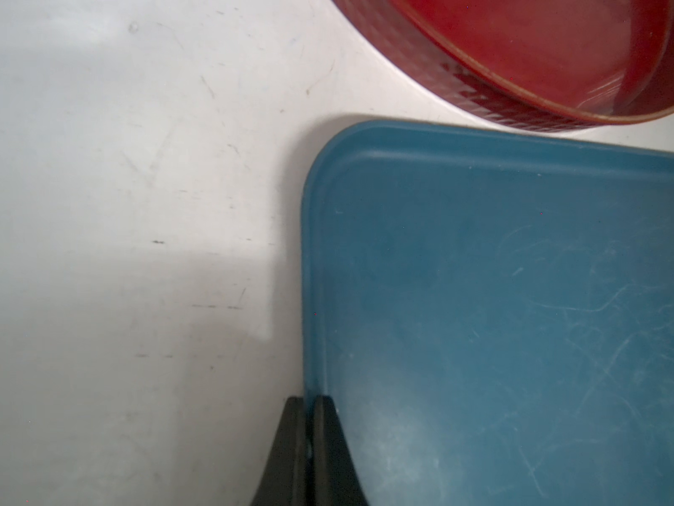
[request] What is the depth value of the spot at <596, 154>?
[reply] 14.8 cm
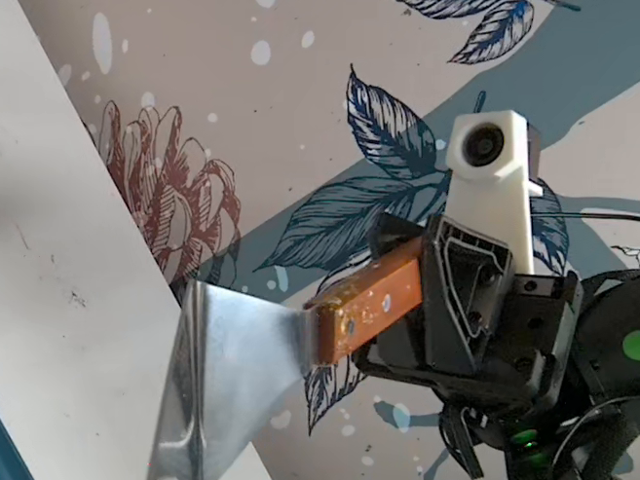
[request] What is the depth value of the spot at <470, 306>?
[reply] 34.1 cm
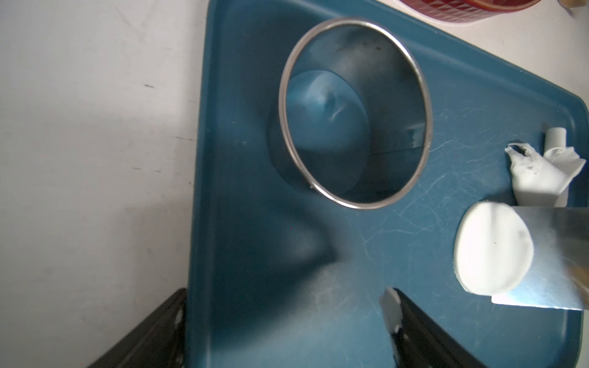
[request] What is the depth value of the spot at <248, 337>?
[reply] 10.3 cm
